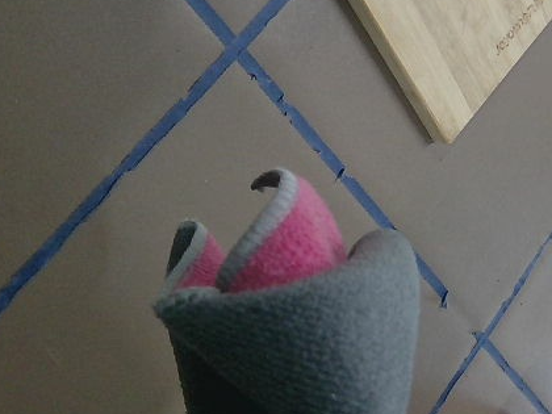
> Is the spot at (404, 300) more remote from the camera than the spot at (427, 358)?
No
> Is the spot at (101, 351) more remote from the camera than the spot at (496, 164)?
No
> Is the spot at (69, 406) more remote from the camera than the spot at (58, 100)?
Yes
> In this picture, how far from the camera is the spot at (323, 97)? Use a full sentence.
The picture puts the spot at (323, 97) at a depth of 42.5 cm.
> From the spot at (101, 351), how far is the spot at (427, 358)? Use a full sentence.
The estimated distance from the spot at (427, 358) to the spot at (101, 351) is 30.5 cm.
